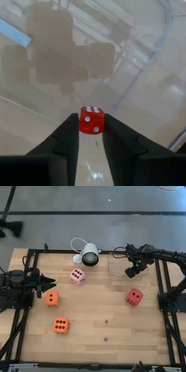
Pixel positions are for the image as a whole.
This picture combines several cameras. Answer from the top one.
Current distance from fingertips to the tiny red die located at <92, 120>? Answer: 11 millimetres
